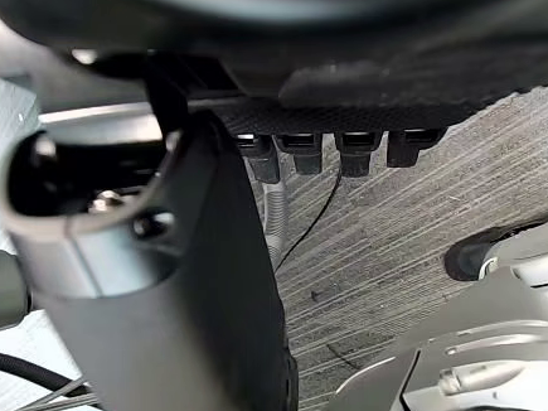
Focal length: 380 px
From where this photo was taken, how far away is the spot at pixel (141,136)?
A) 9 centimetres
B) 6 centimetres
B
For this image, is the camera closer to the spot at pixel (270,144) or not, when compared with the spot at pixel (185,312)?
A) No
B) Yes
A
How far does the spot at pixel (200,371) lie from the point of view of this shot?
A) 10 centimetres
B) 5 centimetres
B
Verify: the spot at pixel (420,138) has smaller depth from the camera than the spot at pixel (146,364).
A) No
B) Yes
A
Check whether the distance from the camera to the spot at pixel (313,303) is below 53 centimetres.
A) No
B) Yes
A
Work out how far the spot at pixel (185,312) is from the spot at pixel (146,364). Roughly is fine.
1 centimetre.
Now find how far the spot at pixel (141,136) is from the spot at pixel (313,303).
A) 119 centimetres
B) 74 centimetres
B
